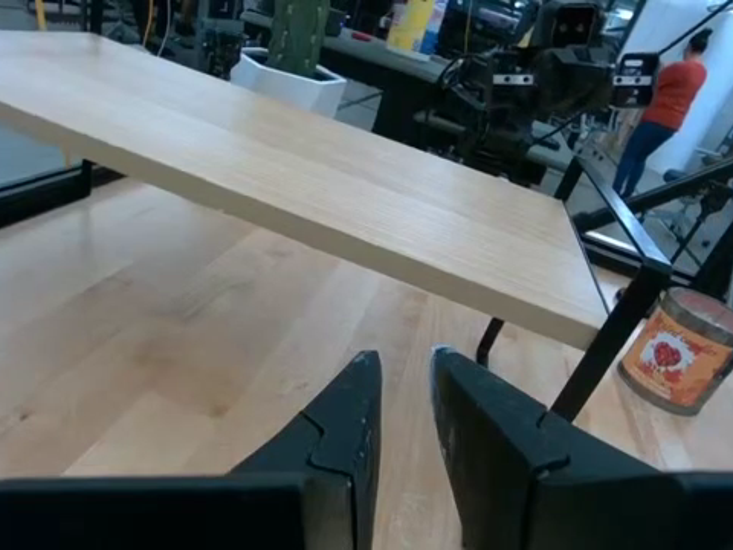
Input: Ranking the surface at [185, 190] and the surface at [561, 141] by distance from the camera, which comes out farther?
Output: the surface at [561, 141]
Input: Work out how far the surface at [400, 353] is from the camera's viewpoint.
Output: 39.4 centimeters
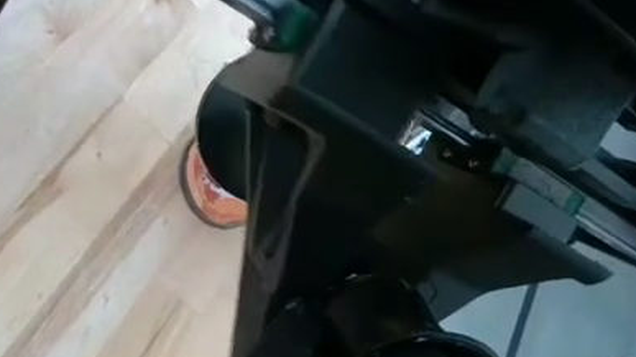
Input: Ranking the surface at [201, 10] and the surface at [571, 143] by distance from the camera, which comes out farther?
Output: the surface at [201, 10]
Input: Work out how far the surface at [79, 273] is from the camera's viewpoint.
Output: 31.1 centimeters
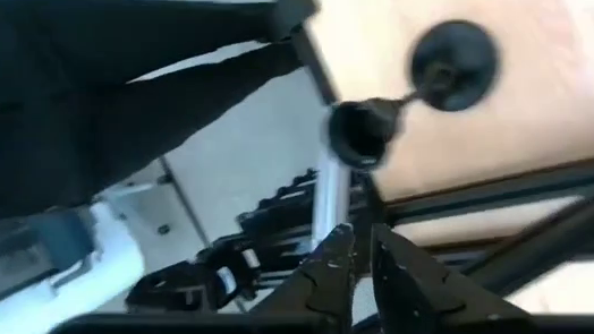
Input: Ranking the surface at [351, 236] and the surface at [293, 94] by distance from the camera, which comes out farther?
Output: the surface at [293, 94]
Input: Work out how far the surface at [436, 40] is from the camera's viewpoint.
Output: 27.4 centimeters
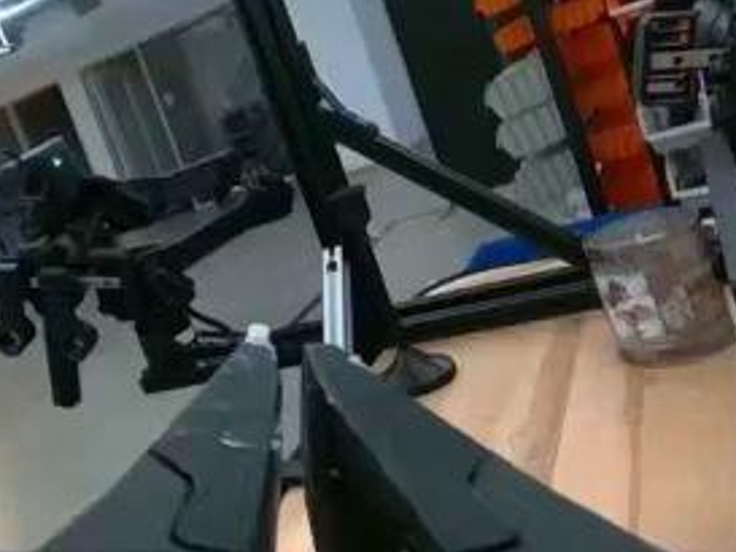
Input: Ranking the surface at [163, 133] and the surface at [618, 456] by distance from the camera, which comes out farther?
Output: the surface at [163, 133]
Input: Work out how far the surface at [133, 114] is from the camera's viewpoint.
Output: 510.2 centimeters
